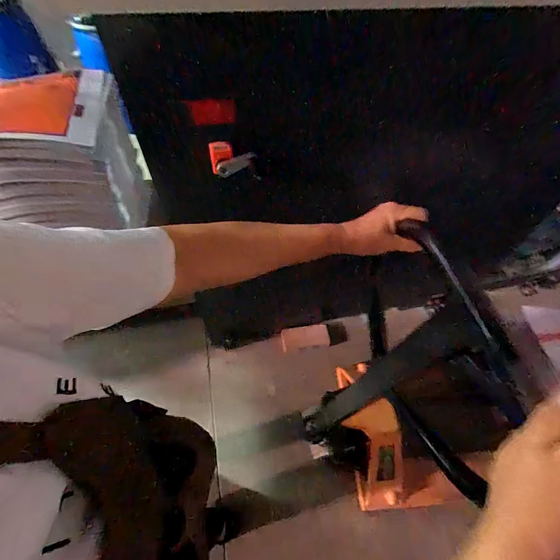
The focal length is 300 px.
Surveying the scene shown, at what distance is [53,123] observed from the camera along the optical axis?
1397 mm

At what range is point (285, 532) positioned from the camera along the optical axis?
1.161m

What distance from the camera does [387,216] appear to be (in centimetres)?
41.5

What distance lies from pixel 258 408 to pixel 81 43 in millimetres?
2508

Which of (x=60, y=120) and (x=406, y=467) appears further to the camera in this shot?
(x=60, y=120)

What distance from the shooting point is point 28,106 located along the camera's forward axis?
132.5 centimetres

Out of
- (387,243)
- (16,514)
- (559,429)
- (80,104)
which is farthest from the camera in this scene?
(80,104)

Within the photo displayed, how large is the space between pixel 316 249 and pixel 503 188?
66.8 cm

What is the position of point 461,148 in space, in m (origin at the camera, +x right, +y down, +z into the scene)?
(0.365, -0.265, 0.605)

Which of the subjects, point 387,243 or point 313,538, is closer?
point 387,243

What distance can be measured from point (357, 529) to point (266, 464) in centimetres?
40.9

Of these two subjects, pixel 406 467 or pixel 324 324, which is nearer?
pixel 406 467

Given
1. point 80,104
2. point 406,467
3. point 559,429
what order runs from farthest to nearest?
1. point 80,104
2. point 406,467
3. point 559,429

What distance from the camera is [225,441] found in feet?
4.275

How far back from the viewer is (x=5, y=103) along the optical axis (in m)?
1.325

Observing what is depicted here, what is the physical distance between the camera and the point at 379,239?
17.28 inches

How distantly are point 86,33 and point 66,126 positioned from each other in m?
0.866

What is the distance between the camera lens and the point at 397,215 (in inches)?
16.37

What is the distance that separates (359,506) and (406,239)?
1170 mm

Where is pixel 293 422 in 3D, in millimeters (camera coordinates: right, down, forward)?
(62, 634, 1341)

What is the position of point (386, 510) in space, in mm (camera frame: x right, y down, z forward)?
(400, 872, 1135)

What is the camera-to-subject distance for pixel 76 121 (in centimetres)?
138.5

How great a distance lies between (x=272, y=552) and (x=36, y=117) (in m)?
2.078
